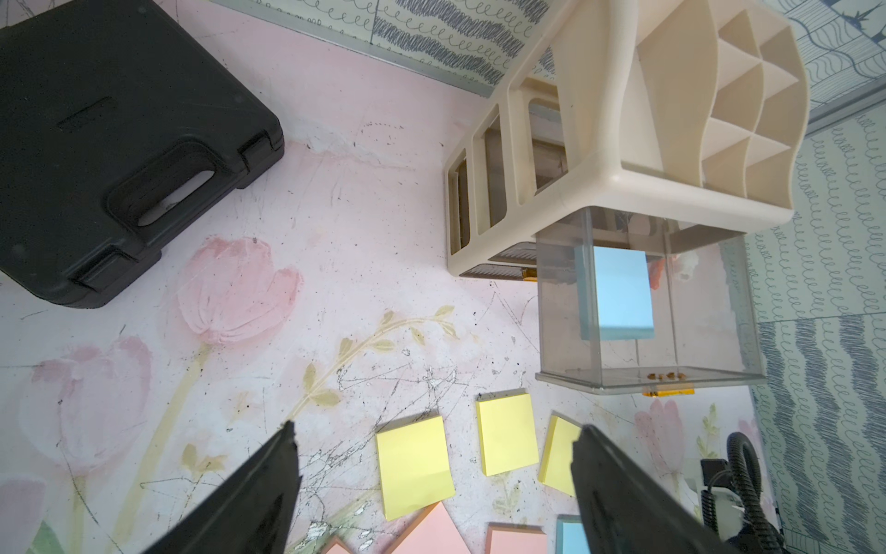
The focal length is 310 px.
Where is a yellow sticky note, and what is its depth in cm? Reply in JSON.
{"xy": [413, 456], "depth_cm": 33.9}
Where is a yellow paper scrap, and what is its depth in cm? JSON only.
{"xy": [555, 474], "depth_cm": 39.3}
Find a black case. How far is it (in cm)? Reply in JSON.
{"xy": [124, 110], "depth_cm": 26.6}
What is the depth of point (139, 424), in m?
0.273
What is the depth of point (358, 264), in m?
0.374
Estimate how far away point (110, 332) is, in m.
0.280
